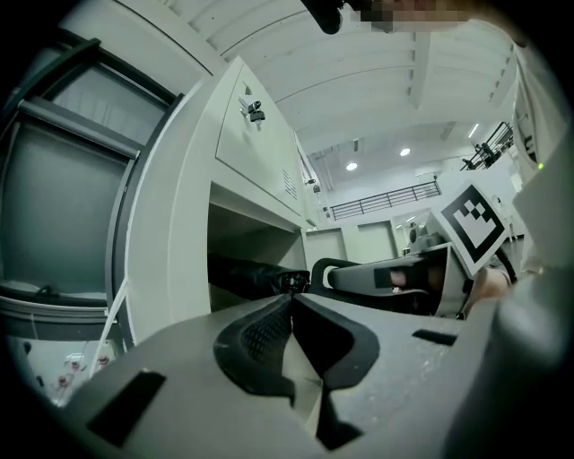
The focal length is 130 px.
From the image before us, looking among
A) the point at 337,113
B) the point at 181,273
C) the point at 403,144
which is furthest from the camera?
the point at 403,144

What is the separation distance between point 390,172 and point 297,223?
7137 mm

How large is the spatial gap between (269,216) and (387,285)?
0.18 metres

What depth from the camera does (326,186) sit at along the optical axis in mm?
6447

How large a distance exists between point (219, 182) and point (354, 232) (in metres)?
0.31

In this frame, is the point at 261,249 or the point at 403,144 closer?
the point at 261,249

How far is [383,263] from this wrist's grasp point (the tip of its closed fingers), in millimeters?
87

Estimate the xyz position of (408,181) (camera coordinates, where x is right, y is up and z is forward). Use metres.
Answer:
(5.443, 2.107, 4.716)

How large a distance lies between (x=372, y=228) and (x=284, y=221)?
233mm

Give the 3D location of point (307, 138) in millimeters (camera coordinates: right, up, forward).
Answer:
(244, 1113, 1489)

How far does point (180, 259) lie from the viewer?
7.4cm

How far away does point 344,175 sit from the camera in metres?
5.70

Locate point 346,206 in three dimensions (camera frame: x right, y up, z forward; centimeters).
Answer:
(277.1, 101.6, 600.5)

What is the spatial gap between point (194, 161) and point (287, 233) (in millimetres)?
286

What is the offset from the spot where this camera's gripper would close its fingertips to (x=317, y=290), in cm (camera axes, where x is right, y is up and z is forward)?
(3.2, -3.1, 6.1)

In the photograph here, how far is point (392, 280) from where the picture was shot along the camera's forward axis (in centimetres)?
10.2

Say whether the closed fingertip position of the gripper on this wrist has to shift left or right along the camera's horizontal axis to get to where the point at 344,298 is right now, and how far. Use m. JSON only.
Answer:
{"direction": "right", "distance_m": 0.061}

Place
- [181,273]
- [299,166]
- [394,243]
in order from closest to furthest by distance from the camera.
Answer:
[181,273]
[394,243]
[299,166]

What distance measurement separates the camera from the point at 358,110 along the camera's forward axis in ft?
4.04

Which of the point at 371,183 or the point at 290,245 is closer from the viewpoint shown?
the point at 290,245

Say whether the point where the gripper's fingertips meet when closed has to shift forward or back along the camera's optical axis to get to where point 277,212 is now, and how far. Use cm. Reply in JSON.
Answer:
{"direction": "forward", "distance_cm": 11.6}

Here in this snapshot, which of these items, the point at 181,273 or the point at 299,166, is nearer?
the point at 181,273

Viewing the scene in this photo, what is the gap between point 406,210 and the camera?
15.989 feet

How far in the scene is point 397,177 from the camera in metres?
4.92

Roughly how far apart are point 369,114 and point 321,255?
6.541ft

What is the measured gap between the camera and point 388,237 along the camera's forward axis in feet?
1.02

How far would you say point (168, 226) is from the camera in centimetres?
7.3
